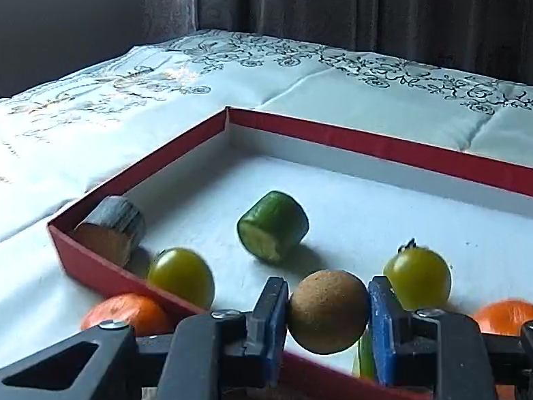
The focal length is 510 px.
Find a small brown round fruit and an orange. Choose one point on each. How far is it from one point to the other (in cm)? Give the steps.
Small brown round fruit: pixel (329, 303), depth ≈ 12.2 cm
Orange: pixel (135, 309), depth ≈ 20.6 cm
Gap across the image ≈ 8.8 cm
Depth gap = 20.6 - 12.2 = 8.4 cm
Straight-line distance = sqrt(gap across the image^2 + depth gap^2) = sqrt(8.8^2 + 8.4^2) = 12.2 cm
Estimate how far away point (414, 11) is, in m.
0.994
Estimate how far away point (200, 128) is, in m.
0.373
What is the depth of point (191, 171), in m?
0.369
